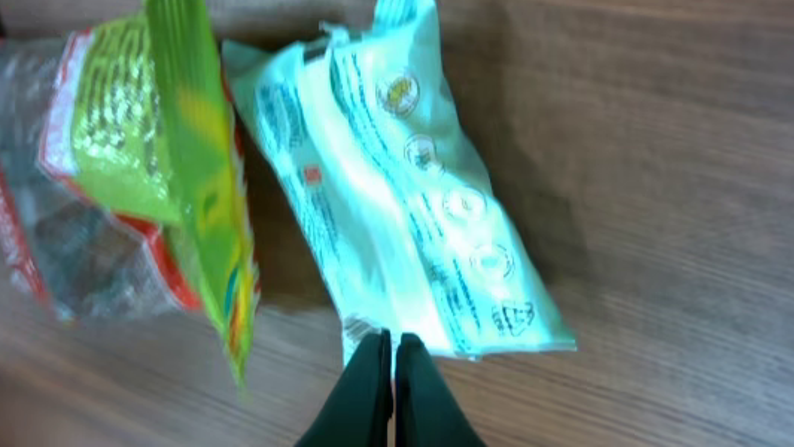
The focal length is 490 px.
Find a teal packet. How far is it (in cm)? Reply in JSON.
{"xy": [344, 105], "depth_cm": 12.9}
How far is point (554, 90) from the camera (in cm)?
14.4
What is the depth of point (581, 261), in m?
0.16
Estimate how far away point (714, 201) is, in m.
0.14
